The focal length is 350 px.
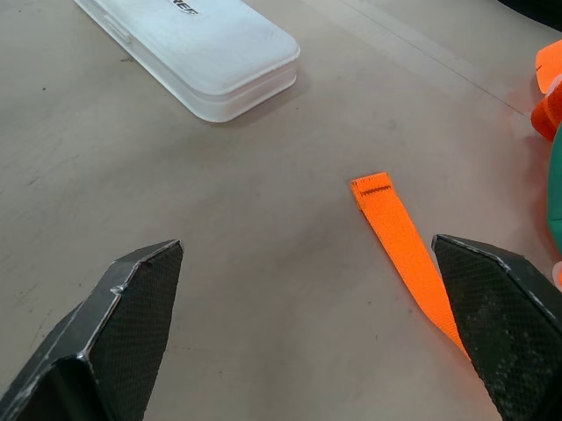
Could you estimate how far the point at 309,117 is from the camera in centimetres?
21.3

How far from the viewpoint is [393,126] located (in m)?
0.22

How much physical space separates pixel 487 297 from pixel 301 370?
0.261 feet

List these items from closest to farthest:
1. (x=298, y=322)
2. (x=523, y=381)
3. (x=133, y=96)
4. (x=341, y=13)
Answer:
1. (x=523, y=381)
2. (x=298, y=322)
3. (x=133, y=96)
4. (x=341, y=13)

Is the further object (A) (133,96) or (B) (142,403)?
(A) (133,96)

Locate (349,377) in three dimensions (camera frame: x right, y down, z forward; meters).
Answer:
(0.028, 0.065, 0.134)

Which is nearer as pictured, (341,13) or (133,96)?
(133,96)

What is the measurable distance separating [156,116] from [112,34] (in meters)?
0.08

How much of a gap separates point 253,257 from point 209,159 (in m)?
0.06

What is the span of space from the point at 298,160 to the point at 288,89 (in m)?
0.06

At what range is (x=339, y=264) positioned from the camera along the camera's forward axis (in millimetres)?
160

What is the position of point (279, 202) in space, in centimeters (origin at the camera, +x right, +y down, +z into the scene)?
(0.2, -0.4, 17.4)

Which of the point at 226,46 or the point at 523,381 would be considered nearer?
the point at 523,381

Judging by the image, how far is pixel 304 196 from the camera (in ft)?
0.59

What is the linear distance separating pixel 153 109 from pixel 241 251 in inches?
4.10

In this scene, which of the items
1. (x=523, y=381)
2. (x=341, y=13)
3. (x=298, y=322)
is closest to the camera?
(x=523, y=381)

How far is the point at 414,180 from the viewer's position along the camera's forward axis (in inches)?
7.72

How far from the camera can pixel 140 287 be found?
0.07 meters

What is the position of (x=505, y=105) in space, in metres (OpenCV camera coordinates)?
(0.169, -0.077, 0.253)

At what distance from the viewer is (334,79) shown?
0.782ft

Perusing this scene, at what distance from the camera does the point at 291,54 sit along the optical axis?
199mm

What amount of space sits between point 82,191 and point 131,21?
104mm

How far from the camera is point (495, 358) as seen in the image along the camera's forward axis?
7.2cm
